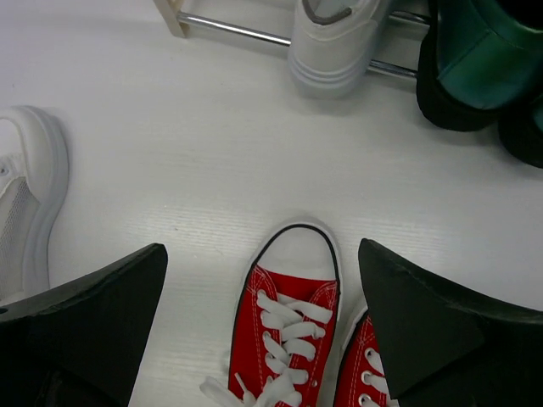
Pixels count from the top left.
Would the silver rod at pixel (379, 67) be on the right or left hand side of a person facing the camera head-on?
1) right
2) left
2
Suppose the silver rod at pixel (379, 67) is moved to where the white sneaker at pixel (32, 147) now sits. Which way does it go in the image, right or left?
1) left
2) right
1
If a scanner read the photo column by column starting from the right, which would it reach first: the red shoe at pixel (361, 387) or the white sneaker at pixel (32, 147)?
1) the white sneaker
2) the red shoe
2
Reading the camera's view from left to right, is the gripper reached before the red shoe at pixel (361, 387)?
1) yes
2) no
1
If the items were numbered upward starting from the bottom of the picture, which of the silver rod at pixel (379, 67) or the white sneaker at pixel (32, 147) gets the larger number?
1) the white sneaker
2) the silver rod
2
Suppose you tipped the photo onto its side so its top edge faced right. Which of the red shoe at pixel (361, 387) or the silver rod at pixel (379, 67) would sit nearer the right edge?
1) the silver rod
2) the red shoe
1
